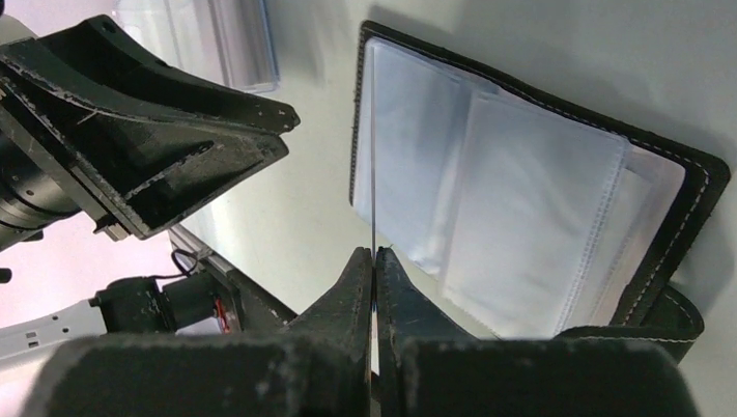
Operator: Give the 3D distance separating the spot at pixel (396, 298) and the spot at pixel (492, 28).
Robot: 10.9cm
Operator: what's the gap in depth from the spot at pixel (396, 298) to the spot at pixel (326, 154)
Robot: 18.2cm
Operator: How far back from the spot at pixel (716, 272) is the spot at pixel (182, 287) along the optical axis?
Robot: 47.1cm
